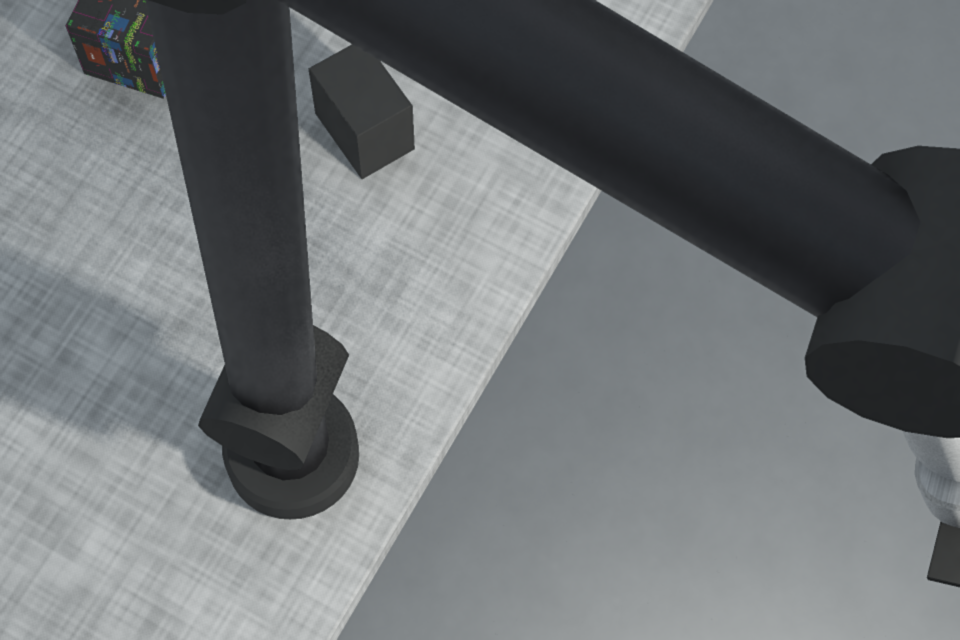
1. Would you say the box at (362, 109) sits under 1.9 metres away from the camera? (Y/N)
Y.
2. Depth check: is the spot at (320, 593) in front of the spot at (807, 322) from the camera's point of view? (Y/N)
Y.
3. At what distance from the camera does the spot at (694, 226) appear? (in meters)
0.63 metres.
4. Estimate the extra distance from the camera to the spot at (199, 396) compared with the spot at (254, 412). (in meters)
0.20 metres.
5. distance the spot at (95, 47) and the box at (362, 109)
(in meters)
0.22 metres.
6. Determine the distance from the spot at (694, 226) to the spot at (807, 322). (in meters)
1.52 metres.
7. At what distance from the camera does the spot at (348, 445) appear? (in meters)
1.28 metres.
